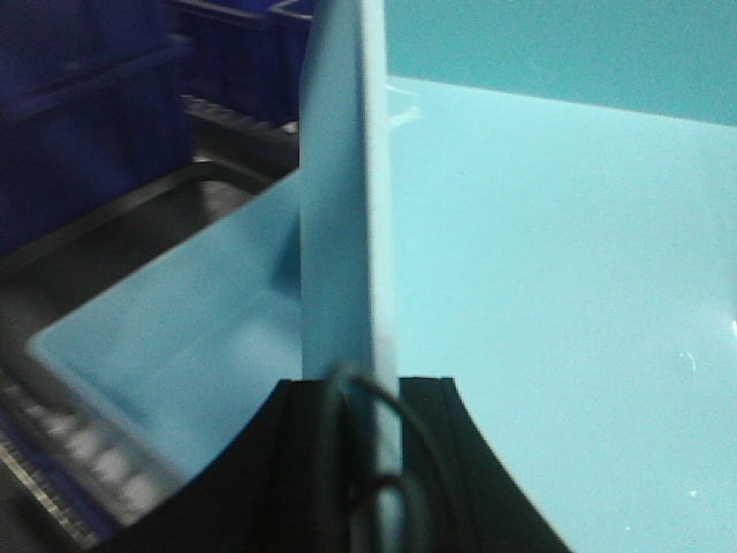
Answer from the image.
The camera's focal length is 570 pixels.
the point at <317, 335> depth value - 17 cm
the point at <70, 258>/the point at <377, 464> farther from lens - The point at <70, 258>
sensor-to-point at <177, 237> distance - 65 cm
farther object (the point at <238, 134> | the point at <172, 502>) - The point at <238, 134>
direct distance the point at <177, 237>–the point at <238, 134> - 20 cm
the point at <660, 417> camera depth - 21 cm
